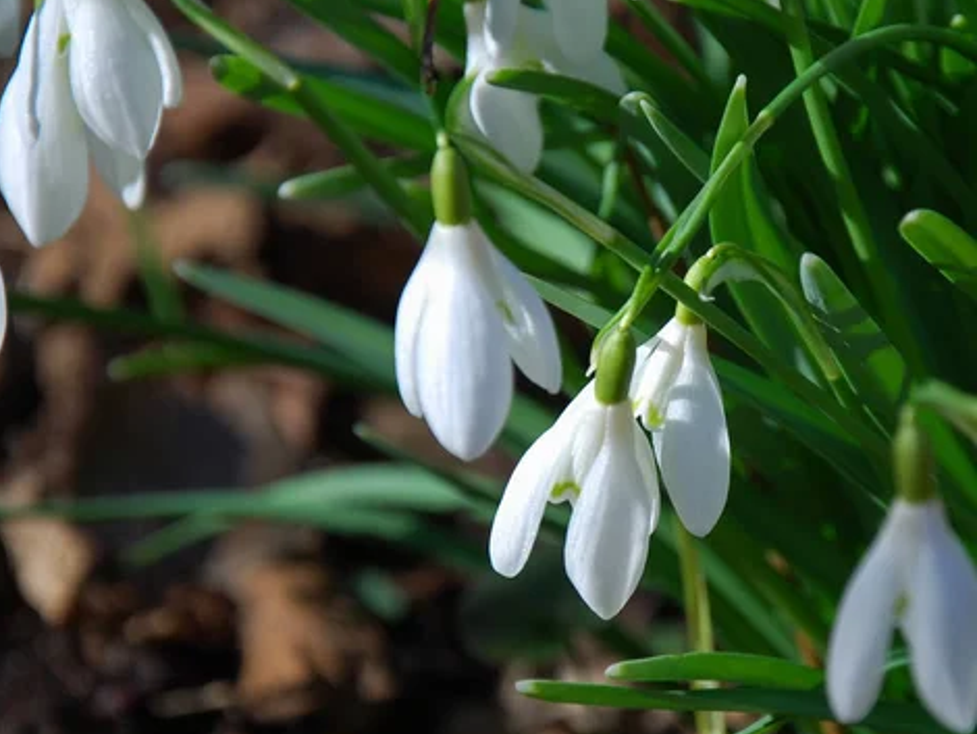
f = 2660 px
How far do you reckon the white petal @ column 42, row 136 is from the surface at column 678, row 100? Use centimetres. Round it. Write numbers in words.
seven centimetres
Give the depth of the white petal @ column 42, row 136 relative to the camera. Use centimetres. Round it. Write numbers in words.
twenty-four centimetres
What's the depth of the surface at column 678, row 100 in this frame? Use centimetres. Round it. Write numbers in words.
twenty-eight centimetres
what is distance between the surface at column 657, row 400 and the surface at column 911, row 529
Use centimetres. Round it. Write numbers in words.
four centimetres
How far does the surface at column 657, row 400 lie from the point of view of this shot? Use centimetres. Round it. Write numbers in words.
twenty-two centimetres
